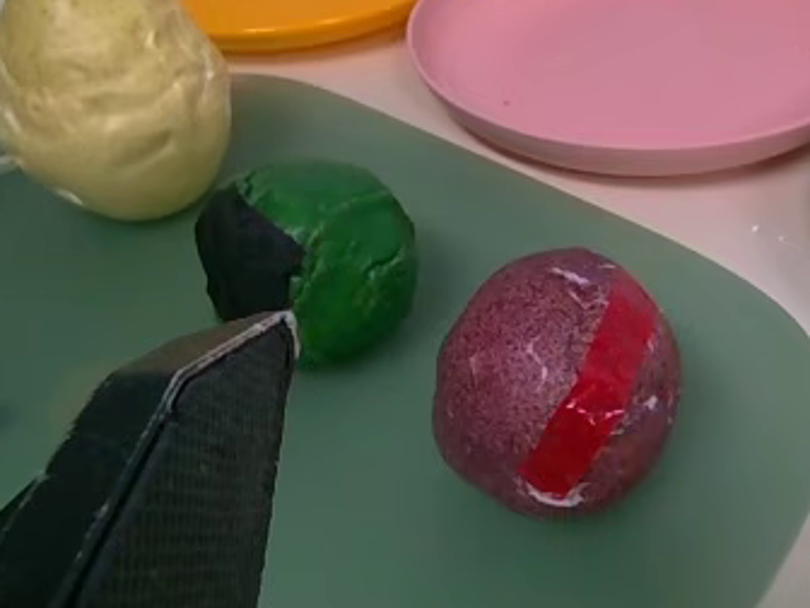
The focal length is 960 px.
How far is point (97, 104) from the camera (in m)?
0.277
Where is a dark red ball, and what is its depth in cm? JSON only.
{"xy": [558, 363], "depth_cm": 19.6}
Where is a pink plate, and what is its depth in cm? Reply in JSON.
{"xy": [637, 44], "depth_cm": 40.0}
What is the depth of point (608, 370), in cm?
19.8
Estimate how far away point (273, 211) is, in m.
0.239
